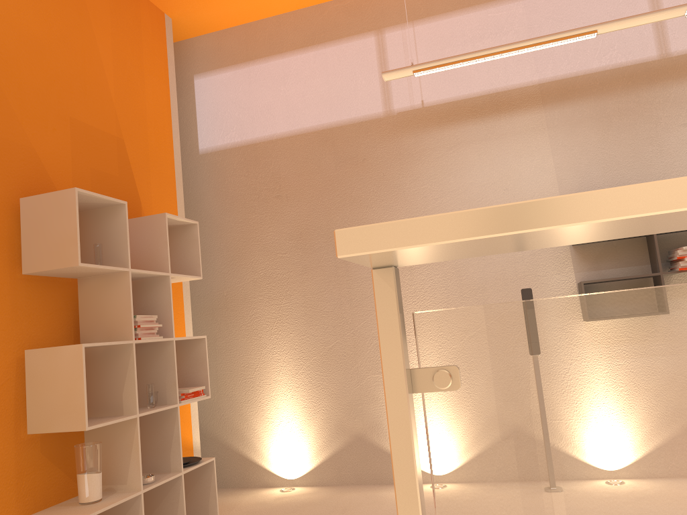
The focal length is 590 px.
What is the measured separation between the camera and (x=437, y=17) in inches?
182

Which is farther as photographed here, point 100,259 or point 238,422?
point 238,422

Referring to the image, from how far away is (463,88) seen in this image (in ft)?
14.8

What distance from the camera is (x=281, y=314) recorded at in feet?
15.7

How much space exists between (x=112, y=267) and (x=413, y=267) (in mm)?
2197

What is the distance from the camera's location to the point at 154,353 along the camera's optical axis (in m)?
3.68

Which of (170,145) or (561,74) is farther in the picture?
(170,145)

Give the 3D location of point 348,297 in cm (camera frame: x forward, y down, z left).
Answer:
(462, 31, -4)

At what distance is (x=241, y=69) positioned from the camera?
508 centimetres

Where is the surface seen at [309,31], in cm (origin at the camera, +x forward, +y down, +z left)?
(493, -188, 28)

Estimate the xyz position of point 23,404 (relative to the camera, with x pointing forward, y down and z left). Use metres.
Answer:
(3.01, 0.74, 1.62)

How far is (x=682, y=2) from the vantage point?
4.11 m

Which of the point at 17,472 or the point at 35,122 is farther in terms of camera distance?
the point at 35,122

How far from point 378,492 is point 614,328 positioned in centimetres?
386

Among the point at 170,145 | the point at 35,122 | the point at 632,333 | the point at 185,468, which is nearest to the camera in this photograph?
the point at 632,333

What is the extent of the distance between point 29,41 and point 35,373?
187 cm

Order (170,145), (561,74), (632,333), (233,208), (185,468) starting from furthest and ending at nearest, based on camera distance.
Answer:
(233,208)
(170,145)
(561,74)
(185,468)
(632,333)

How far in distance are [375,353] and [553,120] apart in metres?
2.15

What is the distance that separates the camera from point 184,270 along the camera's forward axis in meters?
4.10

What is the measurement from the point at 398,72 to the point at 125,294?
88.1 inches

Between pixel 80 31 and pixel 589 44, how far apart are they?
347 centimetres

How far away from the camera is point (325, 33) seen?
4.88m

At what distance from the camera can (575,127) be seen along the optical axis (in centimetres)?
424
